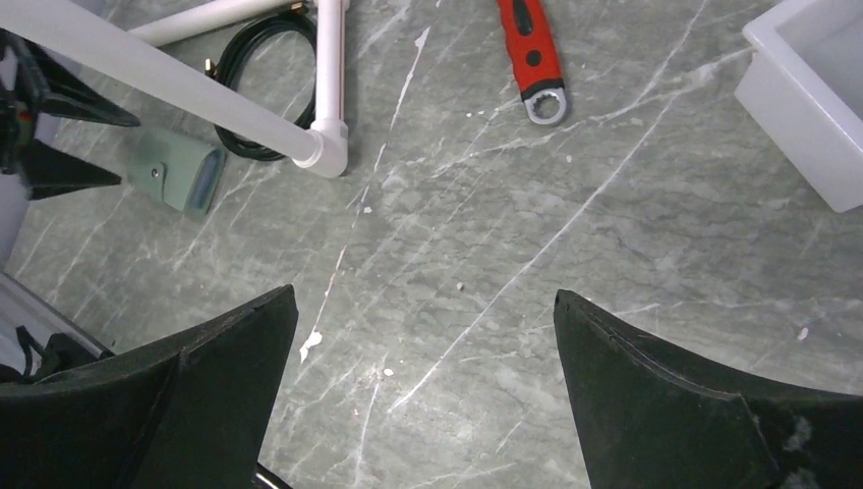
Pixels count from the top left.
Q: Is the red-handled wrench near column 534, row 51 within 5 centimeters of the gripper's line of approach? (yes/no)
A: no
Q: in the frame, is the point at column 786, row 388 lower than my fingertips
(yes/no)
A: yes
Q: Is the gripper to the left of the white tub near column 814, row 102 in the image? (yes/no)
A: yes
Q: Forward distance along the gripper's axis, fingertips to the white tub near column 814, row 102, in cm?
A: 11.5 centimeters
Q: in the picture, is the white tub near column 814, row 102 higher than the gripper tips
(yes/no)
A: yes
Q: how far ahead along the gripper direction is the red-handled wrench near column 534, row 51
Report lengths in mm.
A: 257 millimeters
